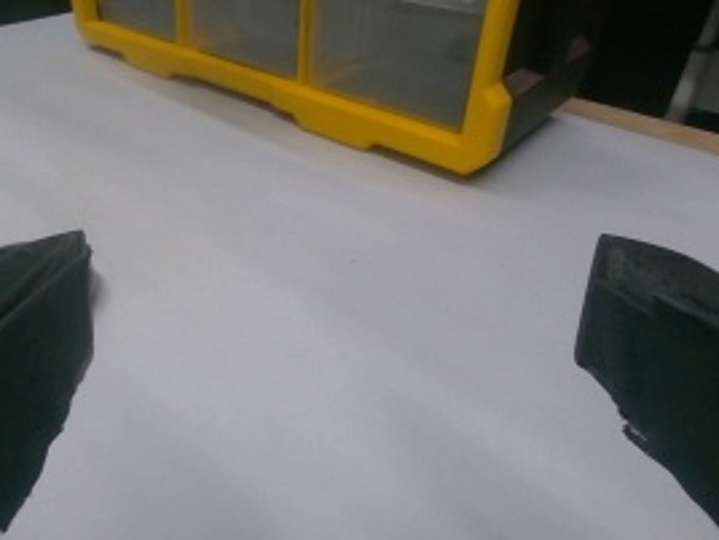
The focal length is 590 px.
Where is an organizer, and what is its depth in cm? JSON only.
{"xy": [387, 20], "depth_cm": 32.6}
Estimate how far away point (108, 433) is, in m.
0.19
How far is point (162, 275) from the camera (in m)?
0.26
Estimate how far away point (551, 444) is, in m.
0.19
